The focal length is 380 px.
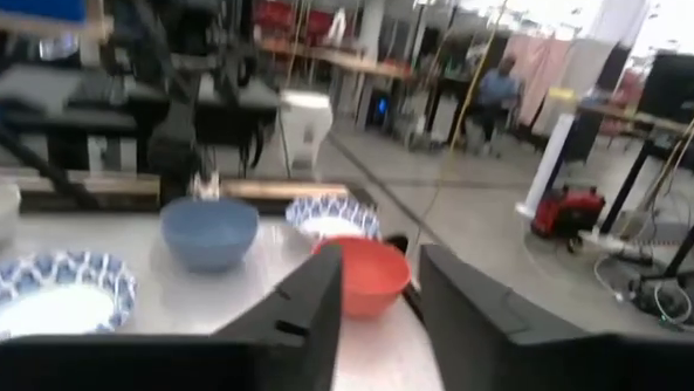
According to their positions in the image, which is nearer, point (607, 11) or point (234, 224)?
point (234, 224)

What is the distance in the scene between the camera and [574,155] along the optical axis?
3.397 meters

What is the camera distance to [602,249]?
3.073 metres

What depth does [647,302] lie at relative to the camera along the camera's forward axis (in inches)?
95.45

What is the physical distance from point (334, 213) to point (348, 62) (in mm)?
4321

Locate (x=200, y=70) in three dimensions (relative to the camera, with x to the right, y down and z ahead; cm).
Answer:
(-19.1, -16.3, 49.2)

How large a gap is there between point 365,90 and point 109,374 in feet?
17.208

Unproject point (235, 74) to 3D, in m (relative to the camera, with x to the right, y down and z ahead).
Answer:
(-0.150, -0.164, 0.510)

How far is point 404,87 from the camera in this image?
5021mm

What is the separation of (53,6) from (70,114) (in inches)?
56.71

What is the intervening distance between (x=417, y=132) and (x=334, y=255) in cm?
507.6

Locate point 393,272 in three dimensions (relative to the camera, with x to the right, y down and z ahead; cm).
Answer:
(7.4, 12.1, 60.3)

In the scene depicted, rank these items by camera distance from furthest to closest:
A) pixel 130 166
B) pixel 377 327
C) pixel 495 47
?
pixel 495 47 → pixel 130 166 → pixel 377 327

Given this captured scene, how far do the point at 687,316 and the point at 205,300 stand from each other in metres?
3.012

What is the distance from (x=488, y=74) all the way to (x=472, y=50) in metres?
0.358

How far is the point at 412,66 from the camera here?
4.948 metres

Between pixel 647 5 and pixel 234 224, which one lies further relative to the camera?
pixel 647 5

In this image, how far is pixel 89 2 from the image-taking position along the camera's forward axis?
2.068 metres

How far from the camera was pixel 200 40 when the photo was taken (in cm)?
48.1

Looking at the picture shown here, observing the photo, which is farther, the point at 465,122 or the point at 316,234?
the point at 465,122

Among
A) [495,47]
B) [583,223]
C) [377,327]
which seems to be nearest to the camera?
[377,327]

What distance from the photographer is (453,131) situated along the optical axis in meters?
4.982

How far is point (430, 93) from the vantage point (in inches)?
194.90
